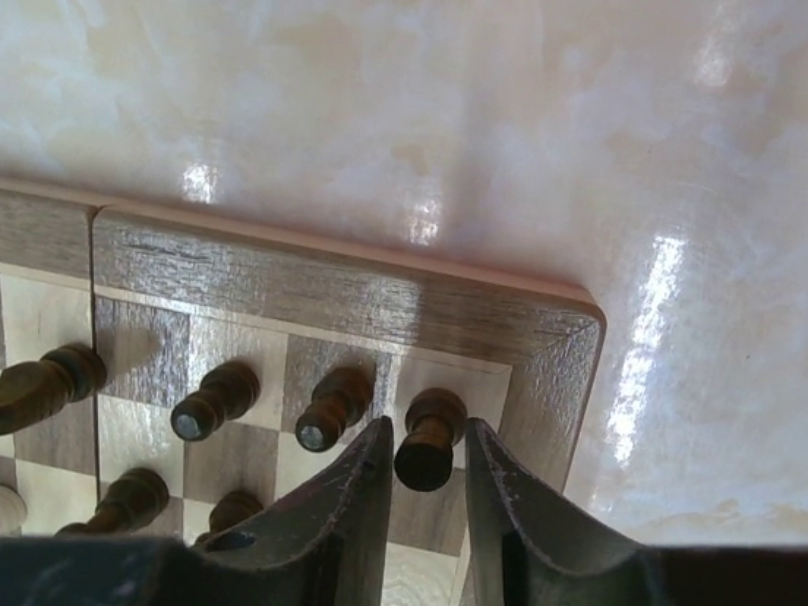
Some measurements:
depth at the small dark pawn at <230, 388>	15.5cm
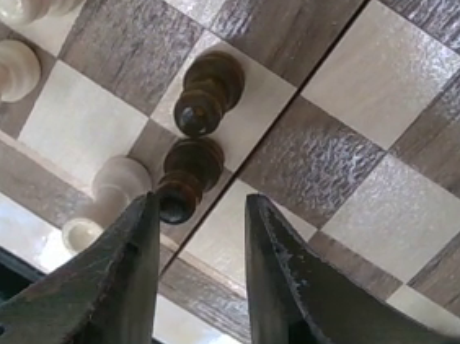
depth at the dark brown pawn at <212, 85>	15.1cm
